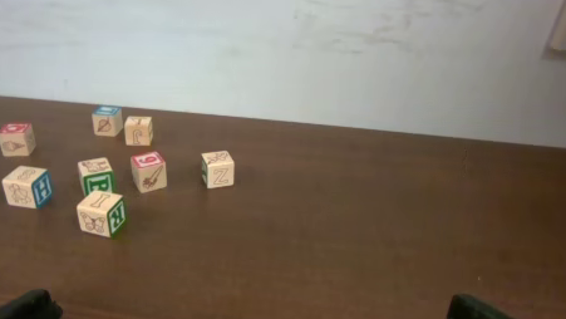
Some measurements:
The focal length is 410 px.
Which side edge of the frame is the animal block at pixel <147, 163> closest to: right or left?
left

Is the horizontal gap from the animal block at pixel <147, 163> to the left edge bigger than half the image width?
no

